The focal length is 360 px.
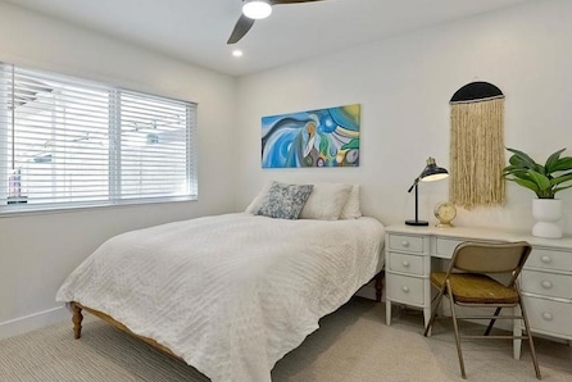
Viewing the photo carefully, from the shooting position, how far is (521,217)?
2.83 meters

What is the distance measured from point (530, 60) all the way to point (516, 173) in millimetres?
903

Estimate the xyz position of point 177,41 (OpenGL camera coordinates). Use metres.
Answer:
(-1.03, 1.43, -3.29)

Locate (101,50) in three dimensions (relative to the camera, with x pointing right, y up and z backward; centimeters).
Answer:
(-165, 126, -308)

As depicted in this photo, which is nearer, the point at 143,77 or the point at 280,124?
the point at 143,77

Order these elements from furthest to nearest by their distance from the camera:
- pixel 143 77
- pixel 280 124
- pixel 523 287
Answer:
pixel 280 124 → pixel 143 77 → pixel 523 287

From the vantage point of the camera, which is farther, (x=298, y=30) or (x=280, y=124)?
(x=280, y=124)

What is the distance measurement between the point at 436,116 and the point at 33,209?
3370mm

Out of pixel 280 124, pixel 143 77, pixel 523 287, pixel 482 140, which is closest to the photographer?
pixel 523 287

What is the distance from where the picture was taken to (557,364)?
2433 millimetres

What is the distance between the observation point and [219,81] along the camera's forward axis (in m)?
4.32

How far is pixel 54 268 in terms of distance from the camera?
113 inches

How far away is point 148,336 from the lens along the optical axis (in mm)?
2088

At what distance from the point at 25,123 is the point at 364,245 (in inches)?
111

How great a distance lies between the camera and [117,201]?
11.0 feet

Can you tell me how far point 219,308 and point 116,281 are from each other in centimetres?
95

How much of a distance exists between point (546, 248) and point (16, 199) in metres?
3.70

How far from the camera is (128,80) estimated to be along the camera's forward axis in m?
3.31

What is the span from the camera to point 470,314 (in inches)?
119

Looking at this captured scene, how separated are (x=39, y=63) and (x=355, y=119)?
2787 mm

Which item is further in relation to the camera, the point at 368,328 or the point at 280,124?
the point at 280,124

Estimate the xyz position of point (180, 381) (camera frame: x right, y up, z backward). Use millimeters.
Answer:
(-621, -1098, -2188)

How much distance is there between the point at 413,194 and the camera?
10.9 ft
